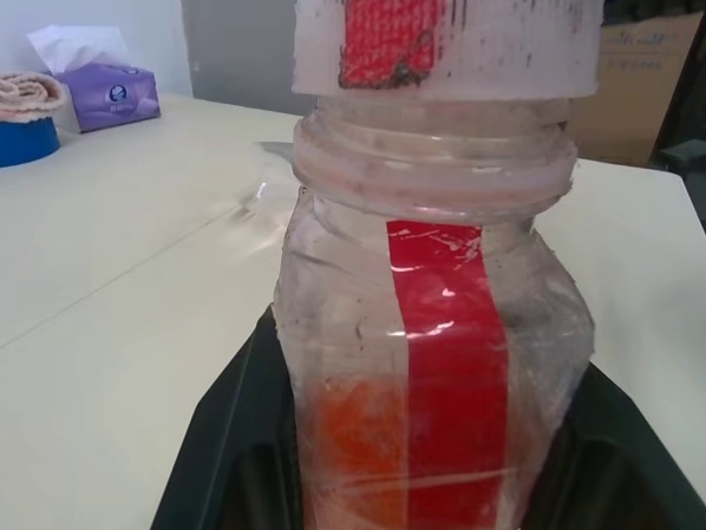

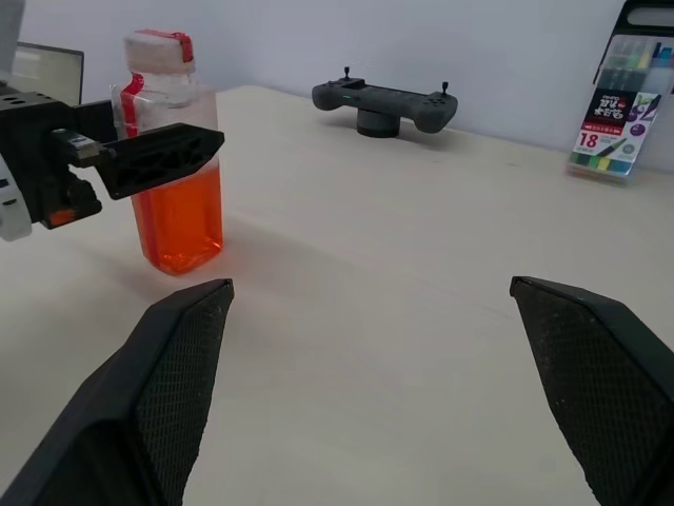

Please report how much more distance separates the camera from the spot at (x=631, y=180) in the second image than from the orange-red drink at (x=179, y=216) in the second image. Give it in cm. Roughly 20.5 cm
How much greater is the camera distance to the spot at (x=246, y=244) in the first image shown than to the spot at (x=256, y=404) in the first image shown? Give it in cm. Roughly 30.7 cm
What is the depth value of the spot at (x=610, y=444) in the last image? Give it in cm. Roughly 6.7 cm
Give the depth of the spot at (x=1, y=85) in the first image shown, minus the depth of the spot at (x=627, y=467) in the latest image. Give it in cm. 41.9 cm
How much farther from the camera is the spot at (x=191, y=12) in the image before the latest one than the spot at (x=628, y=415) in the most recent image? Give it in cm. 74.6 cm
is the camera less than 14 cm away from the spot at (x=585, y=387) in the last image Yes
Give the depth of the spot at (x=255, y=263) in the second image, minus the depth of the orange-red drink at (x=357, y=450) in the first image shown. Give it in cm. 26.7 cm
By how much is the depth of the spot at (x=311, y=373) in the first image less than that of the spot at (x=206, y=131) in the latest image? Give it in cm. 19.0 cm
